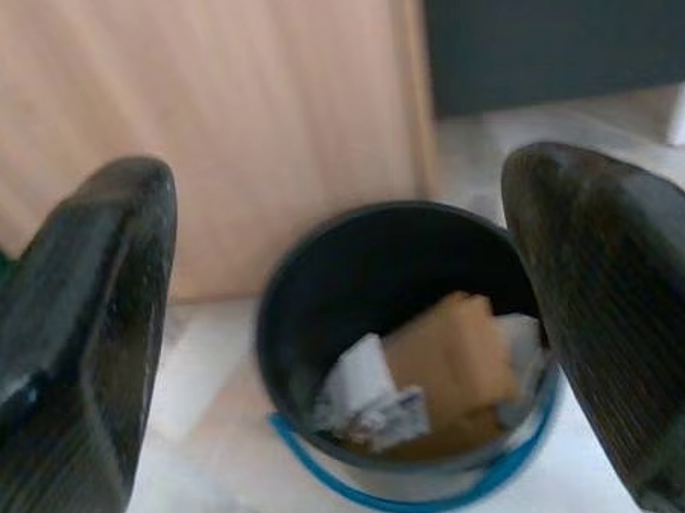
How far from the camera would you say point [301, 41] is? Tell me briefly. About 531 mm.
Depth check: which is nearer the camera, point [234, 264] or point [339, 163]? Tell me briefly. Pretty sure it's point [339, 163].
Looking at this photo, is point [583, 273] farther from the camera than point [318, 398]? no
